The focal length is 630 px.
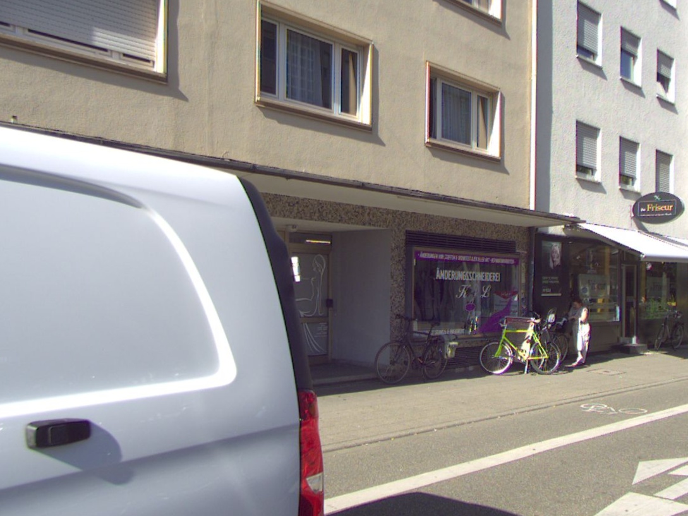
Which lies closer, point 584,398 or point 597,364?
point 584,398

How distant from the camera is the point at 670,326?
57.3ft

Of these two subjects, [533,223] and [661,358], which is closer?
[533,223]

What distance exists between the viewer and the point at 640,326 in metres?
17.2

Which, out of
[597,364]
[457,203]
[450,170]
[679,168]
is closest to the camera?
[457,203]

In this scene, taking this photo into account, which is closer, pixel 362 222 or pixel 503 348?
pixel 362 222

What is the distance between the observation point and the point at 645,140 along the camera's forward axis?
1758 centimetres

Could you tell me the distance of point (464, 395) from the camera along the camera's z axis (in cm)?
939

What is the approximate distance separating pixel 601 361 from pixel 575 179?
4.15 metres

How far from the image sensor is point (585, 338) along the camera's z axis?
13.6m

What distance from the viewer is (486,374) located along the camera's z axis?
11631mm

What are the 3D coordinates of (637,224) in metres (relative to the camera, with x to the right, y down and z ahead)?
(8.01, -0.86, 17.13)

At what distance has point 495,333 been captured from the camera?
1267 cm

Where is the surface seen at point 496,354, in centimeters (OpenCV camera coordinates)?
(298, 177, 1198)

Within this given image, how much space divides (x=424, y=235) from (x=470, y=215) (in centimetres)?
136

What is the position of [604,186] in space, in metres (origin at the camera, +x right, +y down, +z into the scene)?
(6.60, -1.71, 15.97)

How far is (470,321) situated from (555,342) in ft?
5.55

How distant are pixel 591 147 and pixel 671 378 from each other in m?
6.04

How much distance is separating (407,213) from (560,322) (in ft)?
15.7

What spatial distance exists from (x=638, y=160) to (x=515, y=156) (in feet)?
19.2

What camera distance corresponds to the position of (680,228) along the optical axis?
62.2ft

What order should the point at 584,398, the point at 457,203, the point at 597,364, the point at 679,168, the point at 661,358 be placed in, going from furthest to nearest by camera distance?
the point at 679,168
the point at 661,358
the point at 597,364
the point at 457,203
the point at 584,398

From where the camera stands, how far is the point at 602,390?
10.3m
